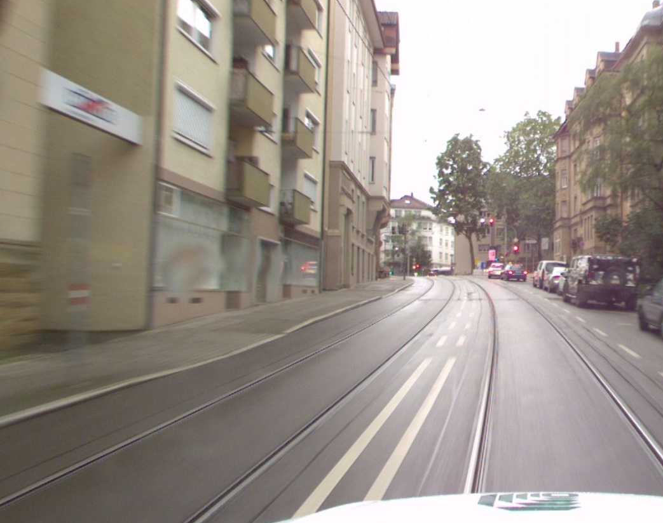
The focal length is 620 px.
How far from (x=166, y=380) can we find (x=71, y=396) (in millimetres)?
1363

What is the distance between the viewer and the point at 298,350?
11879 millimetres

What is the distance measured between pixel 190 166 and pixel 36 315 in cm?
627

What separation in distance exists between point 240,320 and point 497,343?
8.07 metres

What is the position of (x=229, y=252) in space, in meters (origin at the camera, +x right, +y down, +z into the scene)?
(-2.89, -0.26, 21.37)

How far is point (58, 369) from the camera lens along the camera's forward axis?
10.9 metres

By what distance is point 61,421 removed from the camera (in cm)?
747

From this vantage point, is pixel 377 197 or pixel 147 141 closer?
pixel 147 141

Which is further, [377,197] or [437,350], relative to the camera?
[377,197]

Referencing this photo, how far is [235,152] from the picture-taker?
21.1 m

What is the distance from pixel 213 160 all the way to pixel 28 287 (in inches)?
299

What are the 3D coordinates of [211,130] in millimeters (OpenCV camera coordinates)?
(-2967, -3548, 18693)

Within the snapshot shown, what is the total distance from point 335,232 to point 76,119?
19.5 m

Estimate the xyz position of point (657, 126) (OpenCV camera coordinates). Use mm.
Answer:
(16516, -6932, 28475)

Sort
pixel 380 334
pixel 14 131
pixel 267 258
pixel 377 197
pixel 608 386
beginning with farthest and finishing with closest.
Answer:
pixel 377 197
pixel 267 258
pixel 380 334
pixel 14 131
pixel 608 386

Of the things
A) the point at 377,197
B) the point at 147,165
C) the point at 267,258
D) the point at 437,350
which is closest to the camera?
the point at 437,350

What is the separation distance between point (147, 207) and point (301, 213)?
9513 millimetres

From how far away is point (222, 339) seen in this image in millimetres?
14181

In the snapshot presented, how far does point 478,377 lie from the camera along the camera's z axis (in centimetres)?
801

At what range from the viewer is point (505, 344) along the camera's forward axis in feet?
35.6

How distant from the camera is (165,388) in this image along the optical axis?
9.06 meters

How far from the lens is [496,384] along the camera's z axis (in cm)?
741

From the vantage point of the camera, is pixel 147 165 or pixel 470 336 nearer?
pixel 470 336
